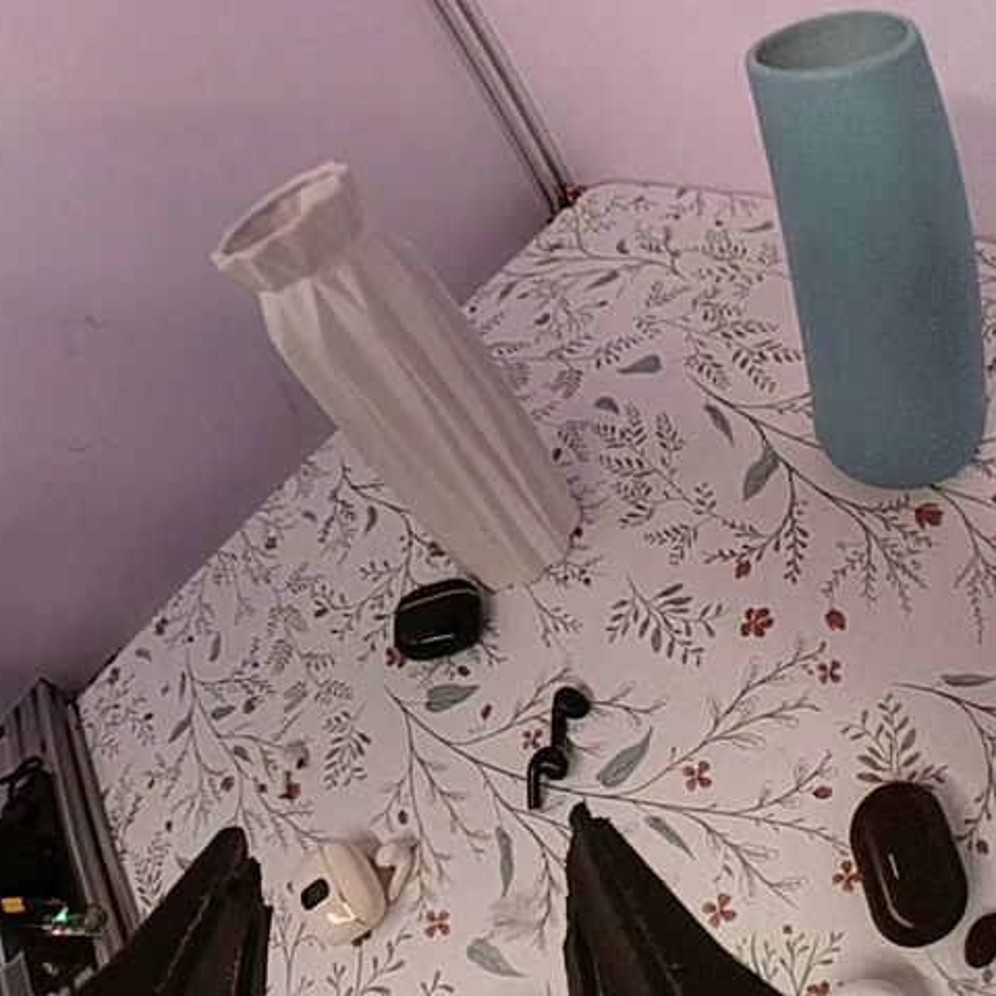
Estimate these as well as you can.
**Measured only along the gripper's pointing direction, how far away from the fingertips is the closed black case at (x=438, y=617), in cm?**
26.0 cm

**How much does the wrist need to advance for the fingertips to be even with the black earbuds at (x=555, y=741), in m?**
0.178 m

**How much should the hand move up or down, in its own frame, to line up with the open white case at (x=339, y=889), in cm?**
down by 21.8 cm

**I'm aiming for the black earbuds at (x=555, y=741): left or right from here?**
right

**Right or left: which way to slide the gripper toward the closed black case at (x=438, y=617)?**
right

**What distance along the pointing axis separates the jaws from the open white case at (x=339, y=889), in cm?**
13.5 cm

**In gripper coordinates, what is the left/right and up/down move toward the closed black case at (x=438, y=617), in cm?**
right by 2.0 cm, down by 14.0 cm

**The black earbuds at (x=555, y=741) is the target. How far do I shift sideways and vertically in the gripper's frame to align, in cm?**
right by 7.3 cm, down by 15.8 cm

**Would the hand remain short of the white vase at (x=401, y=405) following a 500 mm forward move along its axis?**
nope

